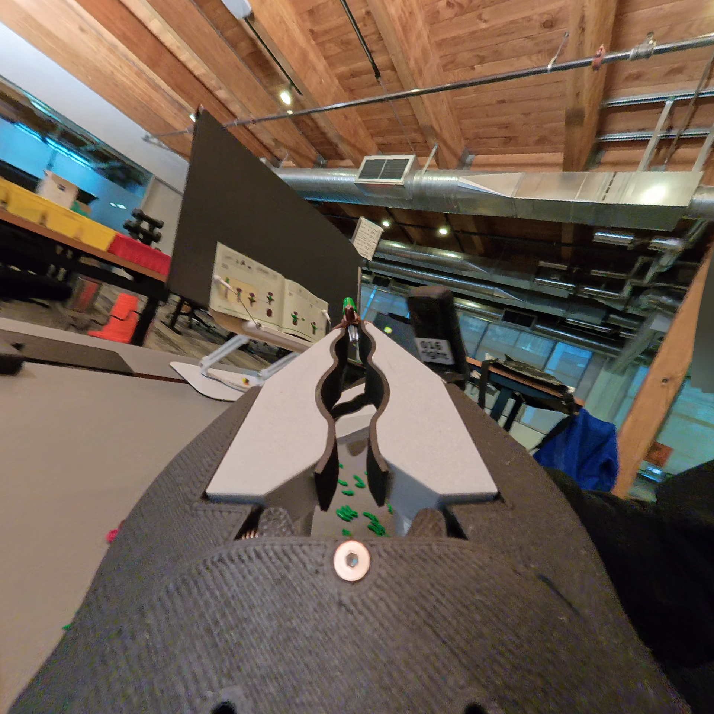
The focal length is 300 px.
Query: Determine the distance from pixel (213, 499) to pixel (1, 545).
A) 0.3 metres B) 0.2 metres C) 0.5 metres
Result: B) 0.2 metres
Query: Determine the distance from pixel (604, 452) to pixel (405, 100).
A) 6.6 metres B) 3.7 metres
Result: B) 3.7 metres
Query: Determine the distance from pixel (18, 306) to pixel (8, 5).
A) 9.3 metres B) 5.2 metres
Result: B) 5.2 metres
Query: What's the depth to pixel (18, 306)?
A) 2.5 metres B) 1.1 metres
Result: A) 2.5 metres
